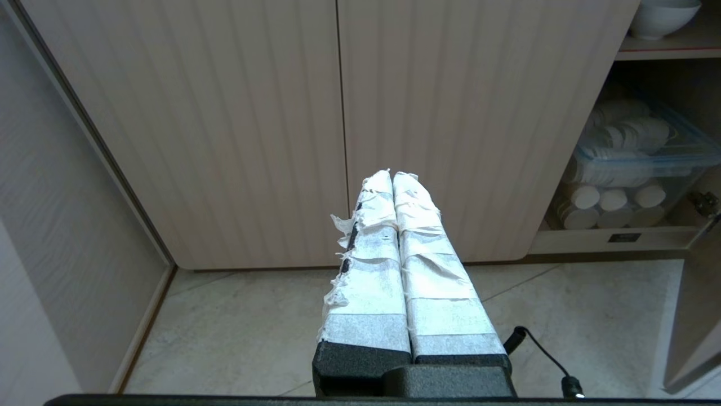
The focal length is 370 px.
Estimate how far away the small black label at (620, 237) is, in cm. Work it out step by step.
Actual span ≈ 6.8 cm
Endpoints: (610, 237), (639, 237)
Span in pixels = 639 - 610 = 29 px
Distance from the camera = focal length · actual span / span in pixels = 370 · 6.8 / 29 = 86.8 cm
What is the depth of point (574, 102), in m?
0.602
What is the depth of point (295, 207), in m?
0.758
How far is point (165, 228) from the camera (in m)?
0.794
